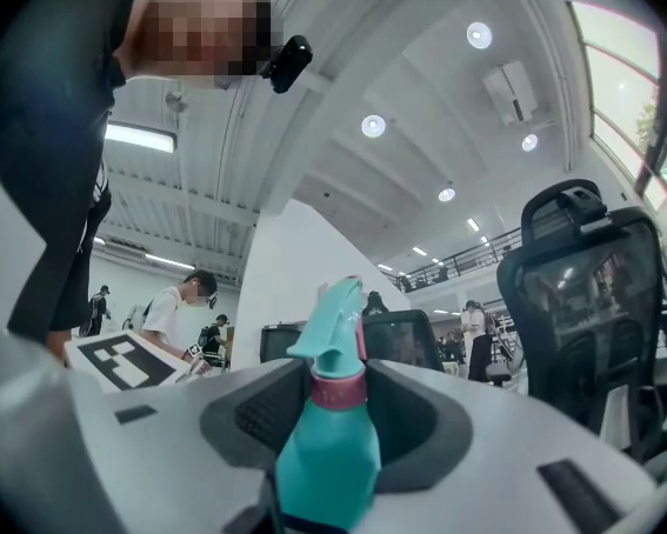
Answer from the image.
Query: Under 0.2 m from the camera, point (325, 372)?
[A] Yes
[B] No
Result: A
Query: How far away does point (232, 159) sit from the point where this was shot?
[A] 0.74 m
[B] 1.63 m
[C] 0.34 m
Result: B
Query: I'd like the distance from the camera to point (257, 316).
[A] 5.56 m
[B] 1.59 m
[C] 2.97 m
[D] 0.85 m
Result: B
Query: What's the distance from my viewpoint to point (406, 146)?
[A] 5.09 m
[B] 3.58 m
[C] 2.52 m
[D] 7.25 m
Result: B
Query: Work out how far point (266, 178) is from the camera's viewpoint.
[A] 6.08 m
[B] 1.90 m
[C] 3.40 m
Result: B
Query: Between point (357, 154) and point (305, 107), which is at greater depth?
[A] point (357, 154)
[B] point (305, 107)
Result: A
